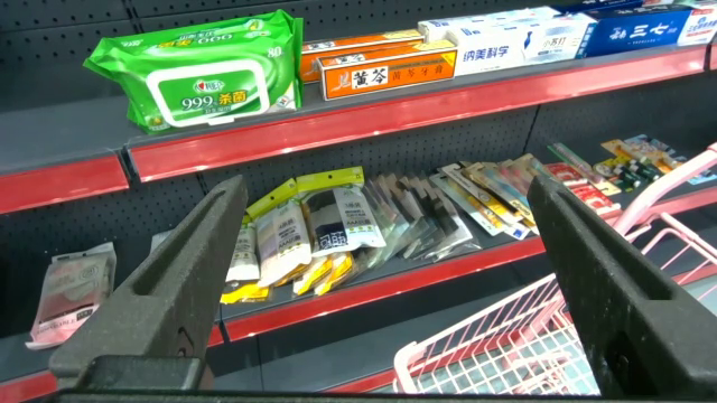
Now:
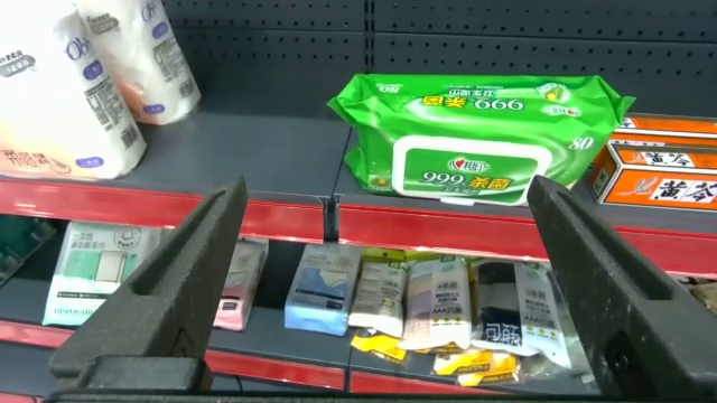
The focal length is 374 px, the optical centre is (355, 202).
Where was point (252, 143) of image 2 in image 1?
[37, 129]
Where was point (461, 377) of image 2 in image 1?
[316, 289]
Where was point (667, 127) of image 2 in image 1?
[353, 42]
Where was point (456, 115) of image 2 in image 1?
[182, 50]
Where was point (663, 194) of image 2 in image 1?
[358, 83]
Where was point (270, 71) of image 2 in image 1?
[45, 71]
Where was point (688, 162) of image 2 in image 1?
[361, 58]
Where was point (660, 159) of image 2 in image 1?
[345, 59]
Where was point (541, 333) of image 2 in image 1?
[360, 229]
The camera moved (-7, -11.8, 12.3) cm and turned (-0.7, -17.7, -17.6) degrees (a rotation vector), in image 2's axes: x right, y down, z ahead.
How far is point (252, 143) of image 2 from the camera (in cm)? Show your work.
Match in image 1: (37, 129)
Lens distortion: small
Without the rotation = (37, 129) rotated by (0.7, 17.7, 17.6) degrees = (226, 75)
Parallax in y = 75 − 143 = -68 px
Pixels from centre = 75 − 202 = -127 px
Depth = (focal length × move down − pixels from centre × move ahead) / parallax = (374 × (-11.8) − (-127) × 12.3) / (-68) = (-4413.2 − (-1562.1)) / (-68) = -2851.1 / (-68) = 41.9 cm
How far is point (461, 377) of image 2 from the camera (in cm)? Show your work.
Match in image 1: (316, 289)
Lens distortion: small
Without the rotation = (316, 289) rotated by (0.7, 17.7, 17.6) degrees = (407, 287)
Parallax in y = 287 − 377 = -90 px
Pixels from centre = 287 − 202 = 85 px
Depth = (focal length × move down − pixels from centre × move ahead) / parallax = (374 × (-11.8) − 85 × 12.3) / (-90) = (-4413.2 − 1045.5) / (-90) = -5458.7 / (-90) = 60.7 cm
